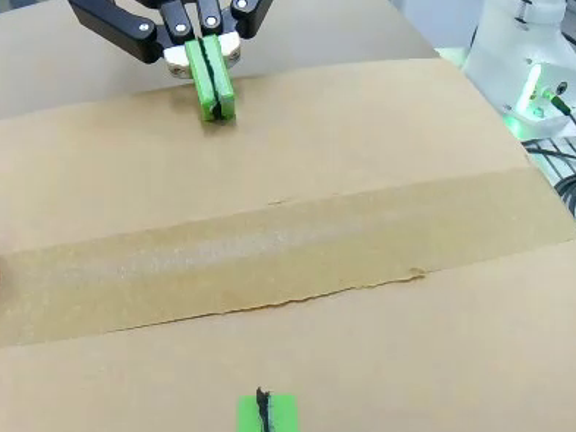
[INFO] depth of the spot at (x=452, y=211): 0.23 meters
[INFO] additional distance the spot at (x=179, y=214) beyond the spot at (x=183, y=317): 0.03 meters
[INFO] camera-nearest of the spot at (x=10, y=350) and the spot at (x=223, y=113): The spot at (x=10, y=350)
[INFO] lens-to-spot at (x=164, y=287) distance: 0.20 meters
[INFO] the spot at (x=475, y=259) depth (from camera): 0.21 meters
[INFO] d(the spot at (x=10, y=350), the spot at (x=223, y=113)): 0.15 meters
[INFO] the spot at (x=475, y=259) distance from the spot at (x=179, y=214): 0.13 meters
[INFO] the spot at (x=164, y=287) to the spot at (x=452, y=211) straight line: 0.13 meters
